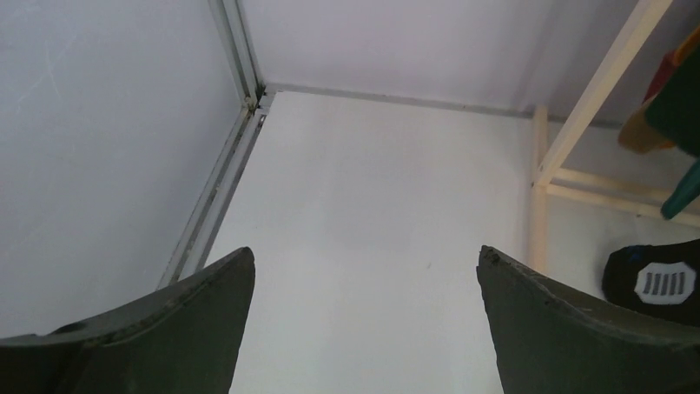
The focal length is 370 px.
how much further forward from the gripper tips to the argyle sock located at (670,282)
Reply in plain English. The axial distance from the jaws to the argyle sock located at (670,282) is 8.0 cm.
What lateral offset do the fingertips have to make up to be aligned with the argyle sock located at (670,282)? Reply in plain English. The lateral move that lines the hand up with the argyle sock located at (670,282) is 27.3 cm to the right.
